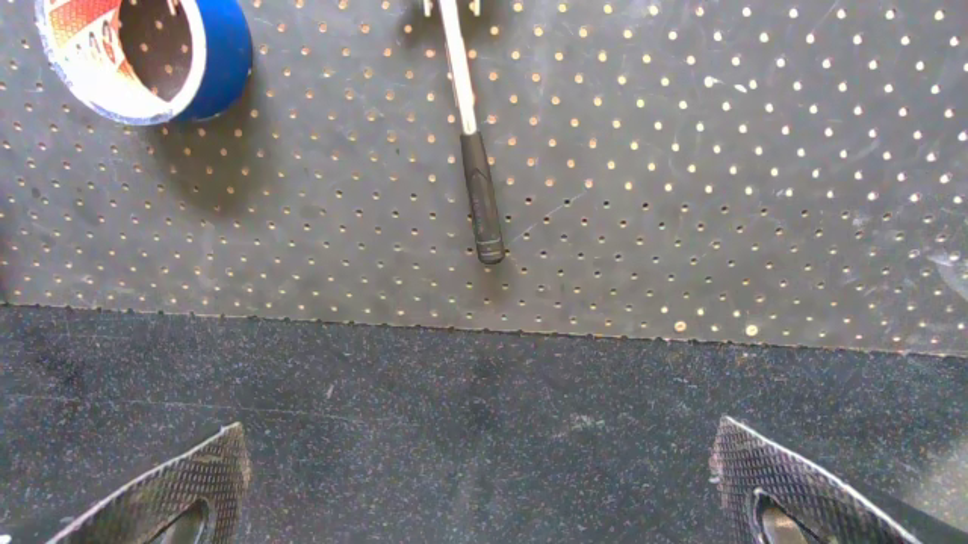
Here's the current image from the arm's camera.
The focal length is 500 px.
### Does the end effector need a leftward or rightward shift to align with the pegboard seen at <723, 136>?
Right

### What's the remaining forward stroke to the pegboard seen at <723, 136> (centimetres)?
23.1 centimetres

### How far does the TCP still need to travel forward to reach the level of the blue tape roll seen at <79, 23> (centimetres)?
23.1 centimetres

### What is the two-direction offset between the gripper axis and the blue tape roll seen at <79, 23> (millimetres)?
228 millimetres left; 68 millimetres up

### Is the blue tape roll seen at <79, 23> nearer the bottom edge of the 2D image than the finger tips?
No

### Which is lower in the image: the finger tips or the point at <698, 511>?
The point at <698, 511>

